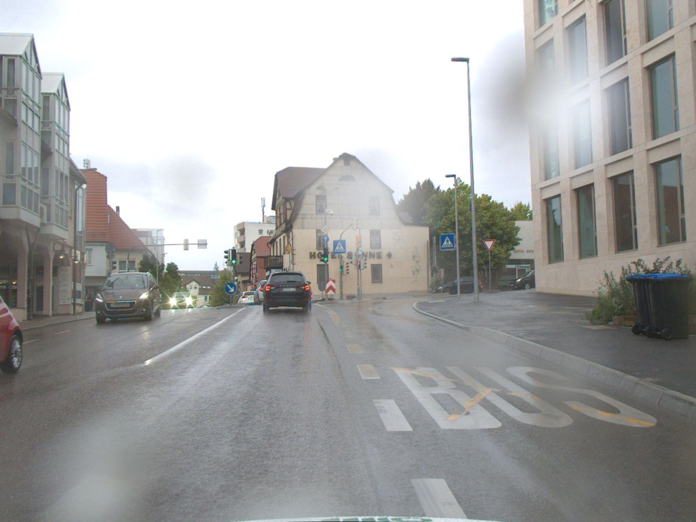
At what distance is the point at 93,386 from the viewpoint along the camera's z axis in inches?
364

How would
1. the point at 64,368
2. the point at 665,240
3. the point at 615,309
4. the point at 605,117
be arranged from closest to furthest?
the point at 64,368, the point at 615,309, the point at 665,240, the point at 605,117

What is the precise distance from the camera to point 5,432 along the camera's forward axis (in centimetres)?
669

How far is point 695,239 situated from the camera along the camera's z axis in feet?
84.2

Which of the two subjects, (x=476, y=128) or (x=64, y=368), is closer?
(x=64, y=368)

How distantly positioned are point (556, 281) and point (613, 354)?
2503 cm

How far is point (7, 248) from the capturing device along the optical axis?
28979mm

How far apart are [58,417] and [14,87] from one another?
20.4m

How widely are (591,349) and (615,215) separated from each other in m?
21.1

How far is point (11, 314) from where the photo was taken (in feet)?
35.3

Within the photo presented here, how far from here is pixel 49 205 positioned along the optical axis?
91.6ft

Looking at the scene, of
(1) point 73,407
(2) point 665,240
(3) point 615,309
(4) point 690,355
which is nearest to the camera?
(1) point 73,407

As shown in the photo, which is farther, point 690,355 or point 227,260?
point 227,260

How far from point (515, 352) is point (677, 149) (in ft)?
59.0

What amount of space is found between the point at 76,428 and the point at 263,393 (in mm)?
2335

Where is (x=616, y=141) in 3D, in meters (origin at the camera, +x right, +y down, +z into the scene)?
(11.66, -4.96, 30.64)

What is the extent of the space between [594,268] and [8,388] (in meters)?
27.3

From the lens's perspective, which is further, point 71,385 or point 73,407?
point 71,385

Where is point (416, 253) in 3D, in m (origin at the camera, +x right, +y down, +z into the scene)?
(6.36, -0.69, 65.79)

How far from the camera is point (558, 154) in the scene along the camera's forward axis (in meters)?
34.9

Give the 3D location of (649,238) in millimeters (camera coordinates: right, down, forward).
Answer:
(12003, -865, 28126)

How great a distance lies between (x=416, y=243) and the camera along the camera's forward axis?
6592cm

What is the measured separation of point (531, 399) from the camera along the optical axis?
27.0 ft
